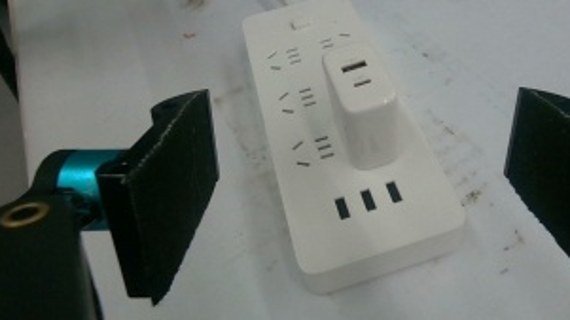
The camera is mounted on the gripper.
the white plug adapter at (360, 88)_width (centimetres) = 3.1
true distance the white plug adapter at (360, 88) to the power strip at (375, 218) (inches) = 2.6
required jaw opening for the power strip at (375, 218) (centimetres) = 8.3
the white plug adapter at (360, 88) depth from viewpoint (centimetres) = 20.6
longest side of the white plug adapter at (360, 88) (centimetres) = 6.7
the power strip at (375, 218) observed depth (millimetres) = 205
